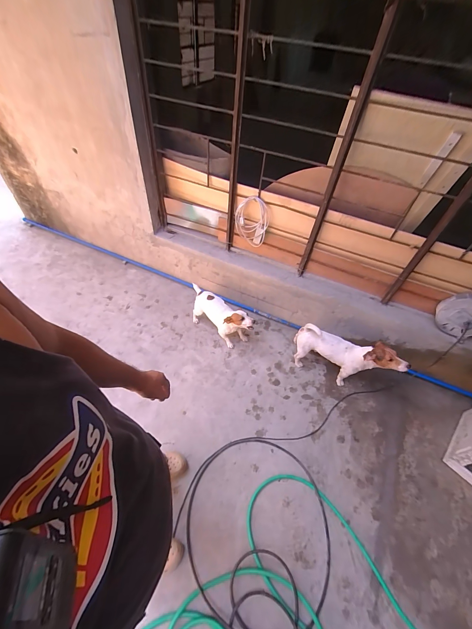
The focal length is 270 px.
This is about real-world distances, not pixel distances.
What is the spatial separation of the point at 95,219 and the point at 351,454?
2.312m

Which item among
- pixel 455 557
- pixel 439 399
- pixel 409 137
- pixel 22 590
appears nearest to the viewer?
pixel 22 590

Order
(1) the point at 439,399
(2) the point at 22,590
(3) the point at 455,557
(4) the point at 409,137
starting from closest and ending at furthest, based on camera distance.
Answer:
(2) the point at 22,590 → (4) the point at 409,137 → (3) the point at 455,557 → (1) the point at 439,399

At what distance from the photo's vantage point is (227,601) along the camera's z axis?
1.015 meters

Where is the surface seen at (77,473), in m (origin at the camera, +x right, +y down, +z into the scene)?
(-0.146, 0.146, 0.244)

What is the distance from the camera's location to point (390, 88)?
3.190 feet

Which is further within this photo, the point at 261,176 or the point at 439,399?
the point at 439,399

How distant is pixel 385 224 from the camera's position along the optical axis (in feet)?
4.313

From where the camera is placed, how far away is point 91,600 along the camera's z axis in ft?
0.770

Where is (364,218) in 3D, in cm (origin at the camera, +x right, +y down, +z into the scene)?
(65.1, -48.9, 134.5)

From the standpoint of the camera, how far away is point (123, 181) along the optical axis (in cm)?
163.5

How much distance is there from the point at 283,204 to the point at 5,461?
152.8cm

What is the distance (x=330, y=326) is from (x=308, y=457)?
0.810 meters

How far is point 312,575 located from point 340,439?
59.6 cm

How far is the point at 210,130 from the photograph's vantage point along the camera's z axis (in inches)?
54.72

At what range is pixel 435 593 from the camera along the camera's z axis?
3.590ft

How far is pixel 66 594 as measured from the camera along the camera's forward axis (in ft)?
0.608

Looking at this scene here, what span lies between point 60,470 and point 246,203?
1.531 m

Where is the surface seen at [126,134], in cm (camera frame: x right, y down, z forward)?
(-56.7, -93.3, 136.7)

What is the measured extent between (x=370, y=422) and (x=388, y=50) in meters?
1.664

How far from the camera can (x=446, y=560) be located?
118.3 cm

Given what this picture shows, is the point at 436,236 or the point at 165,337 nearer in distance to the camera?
the point at 436,236
